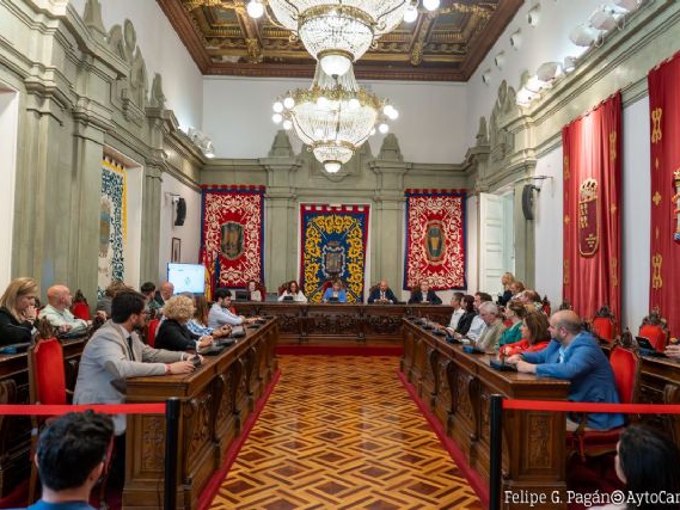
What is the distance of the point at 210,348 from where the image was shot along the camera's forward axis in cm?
420

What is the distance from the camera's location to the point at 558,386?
319cm

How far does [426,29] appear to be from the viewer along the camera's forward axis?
1084 cm

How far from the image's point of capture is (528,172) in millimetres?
8762

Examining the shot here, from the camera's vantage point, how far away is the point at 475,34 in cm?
1113

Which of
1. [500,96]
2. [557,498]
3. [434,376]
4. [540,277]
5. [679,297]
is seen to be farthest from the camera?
[500,96]

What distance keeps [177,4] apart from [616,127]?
7.46 m

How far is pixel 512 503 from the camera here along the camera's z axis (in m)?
3.09

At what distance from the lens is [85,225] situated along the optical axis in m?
6.67

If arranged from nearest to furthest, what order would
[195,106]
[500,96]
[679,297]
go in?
[679,297], [500,96], [195,106]

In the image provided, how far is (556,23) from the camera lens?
7731 millimetres

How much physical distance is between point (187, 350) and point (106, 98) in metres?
4.21

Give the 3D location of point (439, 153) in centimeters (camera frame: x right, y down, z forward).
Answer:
(235, -241, 1323)

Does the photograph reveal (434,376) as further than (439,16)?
No

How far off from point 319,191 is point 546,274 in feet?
20.5

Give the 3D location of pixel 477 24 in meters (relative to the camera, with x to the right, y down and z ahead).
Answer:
(2.65, -4.45, 10.76)

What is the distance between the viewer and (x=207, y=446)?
3.77 metres

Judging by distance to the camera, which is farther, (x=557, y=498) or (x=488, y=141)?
(x=488, y=141)

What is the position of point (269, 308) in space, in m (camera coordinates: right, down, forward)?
(-1.30, 0.99, 10.30)

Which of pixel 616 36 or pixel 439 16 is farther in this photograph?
pixel 439 16

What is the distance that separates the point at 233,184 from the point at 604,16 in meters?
8.91

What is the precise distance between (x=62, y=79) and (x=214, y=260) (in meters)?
7.17

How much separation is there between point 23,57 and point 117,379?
3.71 meters
